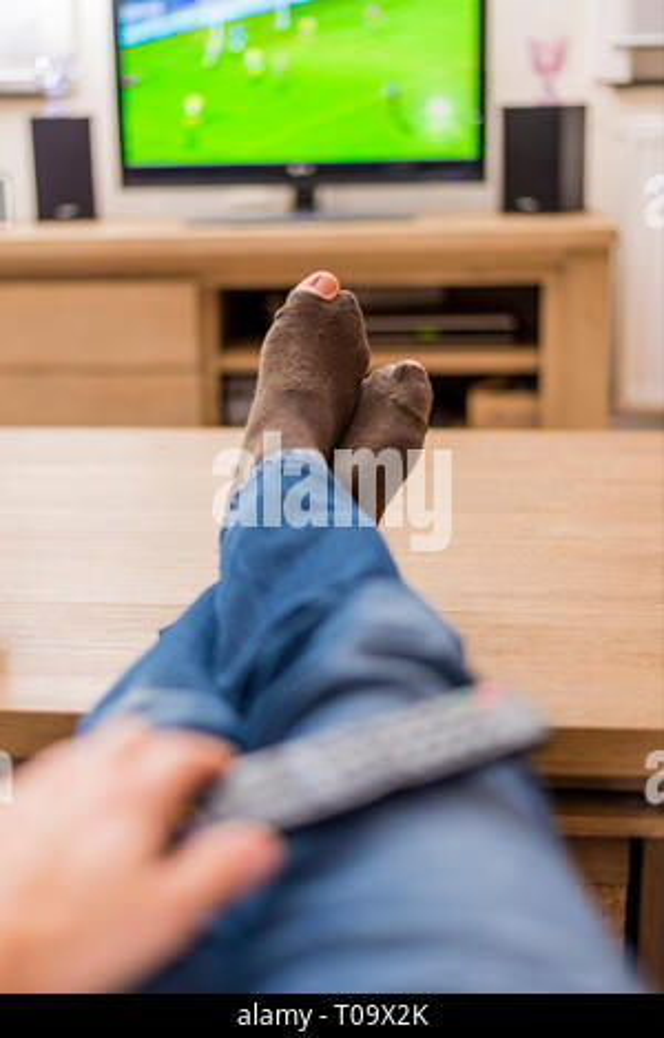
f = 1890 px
- Tell me how far into the scene the tv stand @ [302, 213] sits, measured from the camera. Answer in feet. Round it.
- About 13 ft.
- quick q: the pink decorative object under 6 ft from the cam? Return a boolean.
- False
- Range to the wooden shelf @ [423, 357] in feet? Round it.
- Depth: 13 ft.
- What's the distance from my viewpoint to the point at [532, 386] in feet? Round it.
- 13 ft.
